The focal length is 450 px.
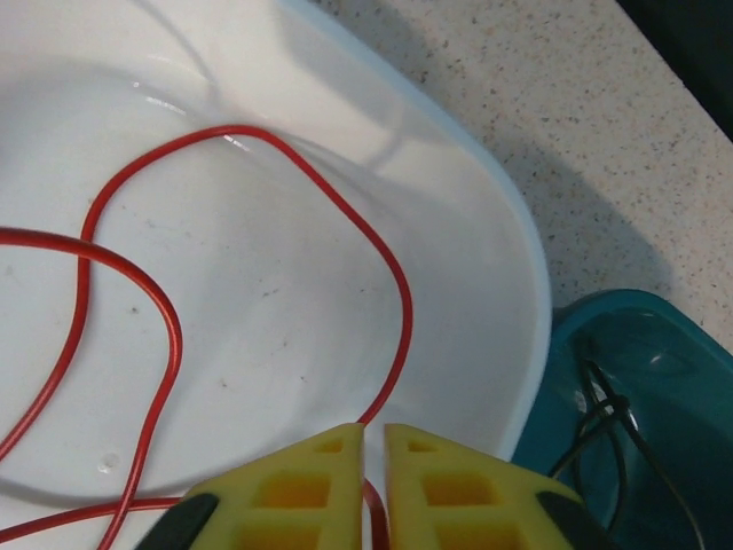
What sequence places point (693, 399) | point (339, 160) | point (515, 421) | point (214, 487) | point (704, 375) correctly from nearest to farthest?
point (214, 487) < point (515, 421) < point (339, 160) < point (704, 375) < point (693, 399)

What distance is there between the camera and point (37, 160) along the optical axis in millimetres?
124

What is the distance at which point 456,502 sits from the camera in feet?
0.236

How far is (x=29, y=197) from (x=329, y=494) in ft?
0.392

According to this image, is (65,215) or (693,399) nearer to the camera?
(65,215)

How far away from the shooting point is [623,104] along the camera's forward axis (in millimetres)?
236

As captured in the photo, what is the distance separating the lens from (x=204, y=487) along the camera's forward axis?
66 millimetres

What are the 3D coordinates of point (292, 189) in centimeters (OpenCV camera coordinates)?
(-2.6, -3.1, 15.2)

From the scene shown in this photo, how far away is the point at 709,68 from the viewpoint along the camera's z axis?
9.92 inches

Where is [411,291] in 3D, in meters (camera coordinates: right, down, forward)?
(0.015, 0.004, 0.160)

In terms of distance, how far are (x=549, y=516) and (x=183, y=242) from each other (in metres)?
0.125

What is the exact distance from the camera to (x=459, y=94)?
193 millimetres

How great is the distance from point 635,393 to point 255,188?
0.198 metres

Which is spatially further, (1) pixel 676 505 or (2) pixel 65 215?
(1) pixel 676 505

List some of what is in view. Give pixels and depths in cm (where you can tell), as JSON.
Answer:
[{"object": "red cable", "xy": [404, 293]}, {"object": "teal bin", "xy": [663, 367], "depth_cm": 18.2}, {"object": "white bin", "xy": [521, 264], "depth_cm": 12.0}, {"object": "black cable", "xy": [601, 413]}]

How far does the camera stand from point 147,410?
0.138 m

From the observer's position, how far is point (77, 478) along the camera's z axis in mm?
131

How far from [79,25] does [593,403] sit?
9.39 inches
